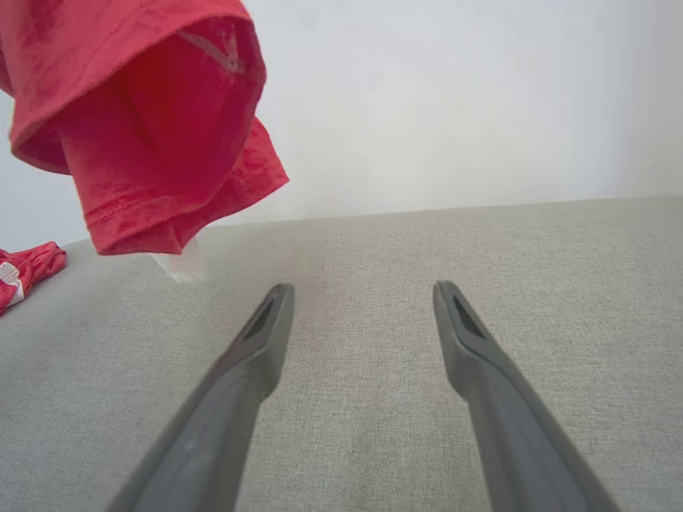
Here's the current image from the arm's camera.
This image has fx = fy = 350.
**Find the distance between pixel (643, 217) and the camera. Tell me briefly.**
357 millimeters from the camera.

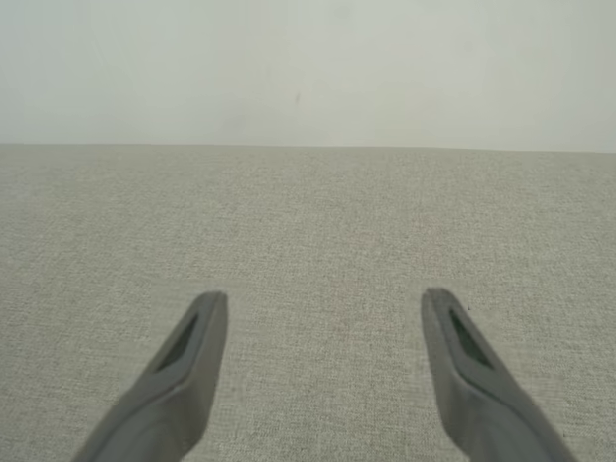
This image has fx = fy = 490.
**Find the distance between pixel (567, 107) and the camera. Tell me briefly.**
605 millimeters from the camera.

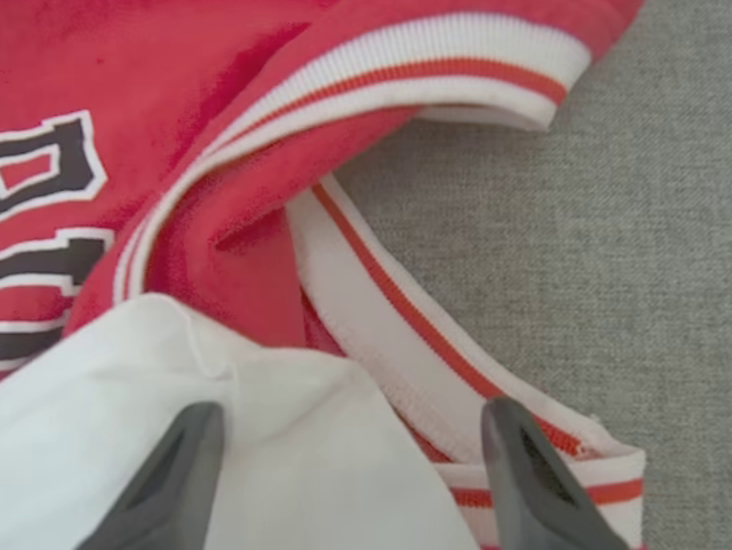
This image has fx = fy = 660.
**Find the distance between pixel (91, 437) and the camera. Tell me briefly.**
109 millimeters from the camera.

